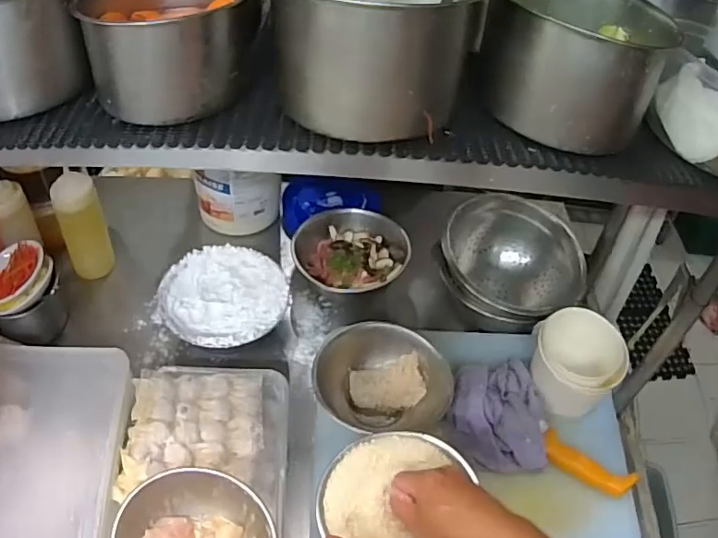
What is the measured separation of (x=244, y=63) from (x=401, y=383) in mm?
418

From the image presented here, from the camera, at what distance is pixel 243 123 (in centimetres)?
39.1

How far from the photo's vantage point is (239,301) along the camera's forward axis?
74.5 cm

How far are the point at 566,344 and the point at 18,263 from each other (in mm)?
744

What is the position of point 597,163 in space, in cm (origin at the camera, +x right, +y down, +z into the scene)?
(17.7, -7.8, 39.2)

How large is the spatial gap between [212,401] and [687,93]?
56.8 cm

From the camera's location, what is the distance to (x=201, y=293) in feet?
2.478

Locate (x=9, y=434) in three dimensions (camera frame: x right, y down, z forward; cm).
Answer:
(-38.9, 18.7, 53.1)

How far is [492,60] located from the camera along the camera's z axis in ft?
1.302

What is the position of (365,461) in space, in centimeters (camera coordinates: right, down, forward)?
(0.6, 18.2, 51.6)

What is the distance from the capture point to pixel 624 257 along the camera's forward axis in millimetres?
803

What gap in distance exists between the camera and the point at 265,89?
420 millimetres

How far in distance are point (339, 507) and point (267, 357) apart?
0.309 m

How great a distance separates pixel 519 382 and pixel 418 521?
0.931ft

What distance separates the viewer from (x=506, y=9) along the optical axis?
0.367 m

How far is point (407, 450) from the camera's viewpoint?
0.527m

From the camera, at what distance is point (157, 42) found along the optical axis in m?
0.347
